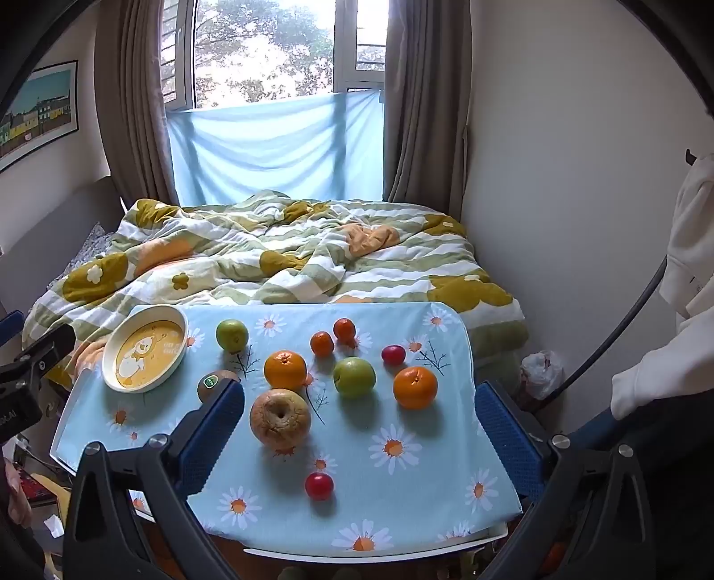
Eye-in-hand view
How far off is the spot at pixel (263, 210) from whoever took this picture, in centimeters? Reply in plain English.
Roughly 119.0 centimetres from the viewpoint.
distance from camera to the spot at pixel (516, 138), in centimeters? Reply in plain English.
About 76.0 centimetres.
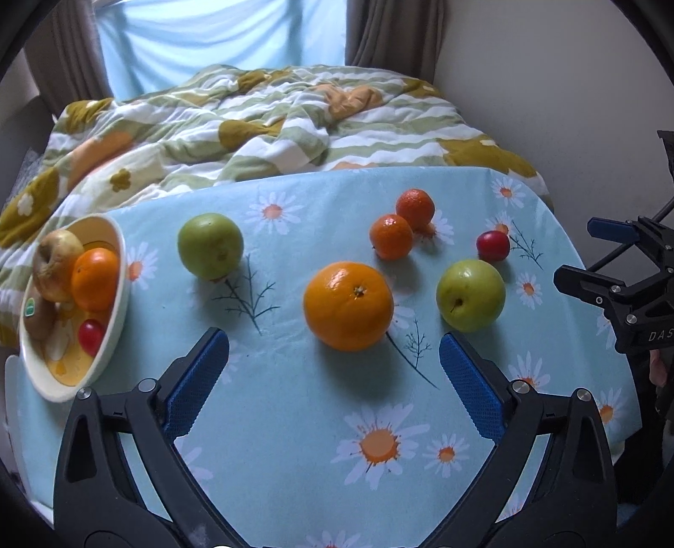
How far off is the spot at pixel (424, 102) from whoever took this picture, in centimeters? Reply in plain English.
Roughly 71.5 centimetres from the viewpoint.
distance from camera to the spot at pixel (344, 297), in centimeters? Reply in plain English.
About 14.9 centimetres.
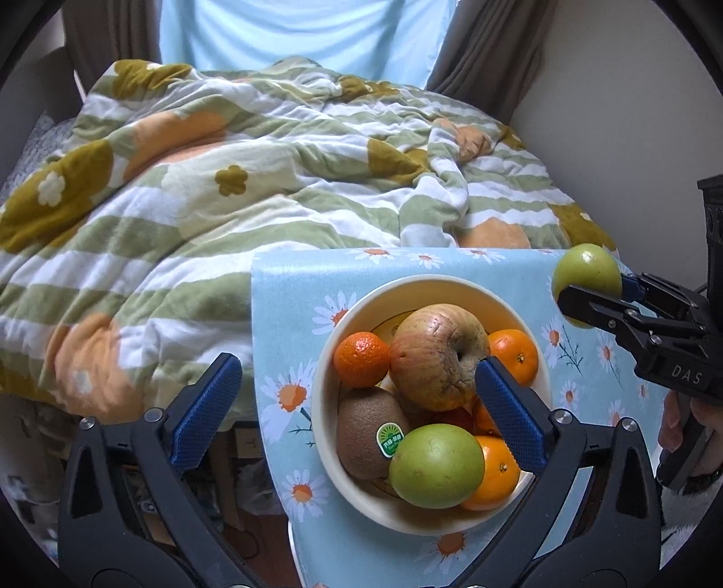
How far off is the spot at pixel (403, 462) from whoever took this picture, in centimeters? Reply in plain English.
Roughly 11.6 centimetres from the viewpoint.
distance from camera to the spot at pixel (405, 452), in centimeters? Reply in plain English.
About 12.0 centimetres.
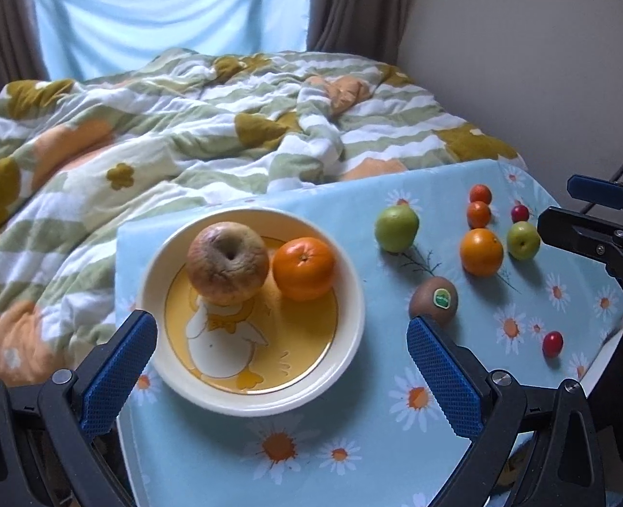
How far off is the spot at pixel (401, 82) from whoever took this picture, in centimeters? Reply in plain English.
Roughly 99.1 centimetres from the viewpoint.
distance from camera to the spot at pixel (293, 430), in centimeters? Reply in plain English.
About 22.0 centimetres.
